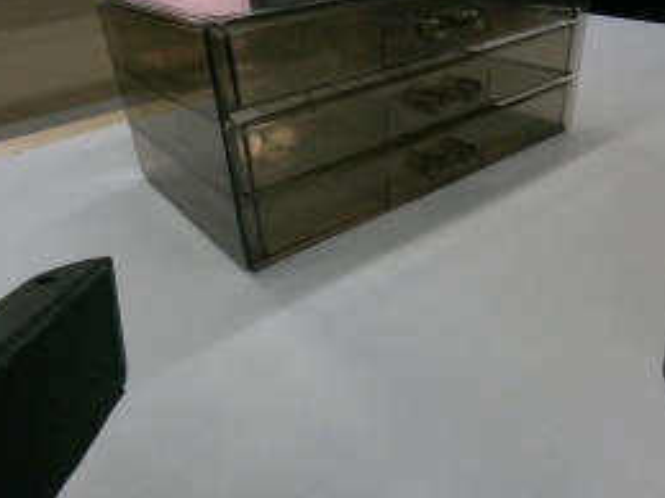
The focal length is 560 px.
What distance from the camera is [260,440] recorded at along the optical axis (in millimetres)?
169

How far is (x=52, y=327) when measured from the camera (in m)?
0.070

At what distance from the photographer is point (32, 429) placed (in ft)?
0.217

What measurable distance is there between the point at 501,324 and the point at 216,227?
0.434 feet

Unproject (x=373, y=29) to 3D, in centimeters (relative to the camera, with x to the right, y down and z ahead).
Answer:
(1.7, -9.3, 23.2)

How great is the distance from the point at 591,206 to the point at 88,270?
254 millimetres

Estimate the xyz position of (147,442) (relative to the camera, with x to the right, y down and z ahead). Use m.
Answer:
(-0.056, 0.058, 0.171)

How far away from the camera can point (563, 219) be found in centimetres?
26.4

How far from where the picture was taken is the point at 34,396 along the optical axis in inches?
2.63

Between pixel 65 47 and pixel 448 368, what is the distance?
4.772 ft

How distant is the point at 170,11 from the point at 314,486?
0.595 ft

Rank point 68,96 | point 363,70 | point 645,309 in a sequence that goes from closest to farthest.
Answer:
point 645,309 → point 363,70 → point 68,96

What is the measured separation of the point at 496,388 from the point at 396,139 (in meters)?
0.131

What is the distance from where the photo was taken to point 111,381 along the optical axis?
8.2 centimetres

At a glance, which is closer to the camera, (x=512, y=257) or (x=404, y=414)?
(x=404, y=414)

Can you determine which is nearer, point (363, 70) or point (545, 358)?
point (545, 358)

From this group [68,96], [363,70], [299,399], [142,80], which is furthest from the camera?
[68,96]

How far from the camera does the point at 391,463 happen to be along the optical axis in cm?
15.9

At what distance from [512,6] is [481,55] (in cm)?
3.0

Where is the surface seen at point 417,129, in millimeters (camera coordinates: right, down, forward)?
(41, -58, 269)

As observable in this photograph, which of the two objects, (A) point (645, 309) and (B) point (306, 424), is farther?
(A) point (645, 309)

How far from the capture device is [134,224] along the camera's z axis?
0.289 meters

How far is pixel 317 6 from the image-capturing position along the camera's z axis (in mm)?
214
